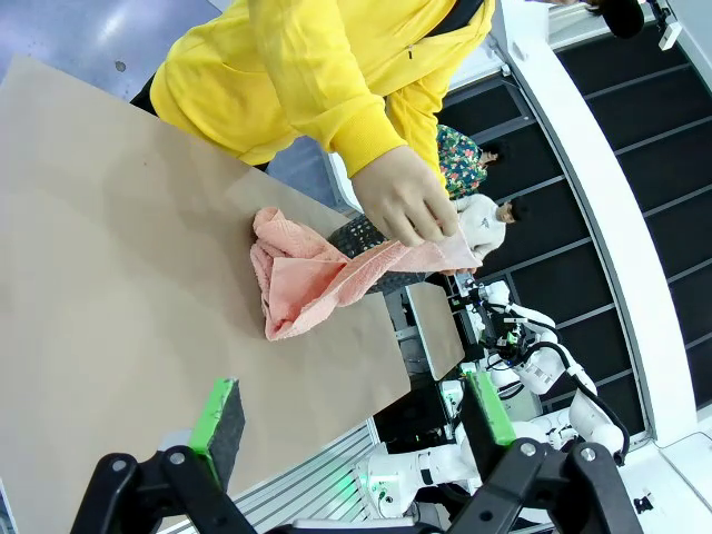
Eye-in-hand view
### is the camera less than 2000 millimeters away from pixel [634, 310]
no

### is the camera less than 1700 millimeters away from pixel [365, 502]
yes

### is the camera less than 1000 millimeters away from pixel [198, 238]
yes

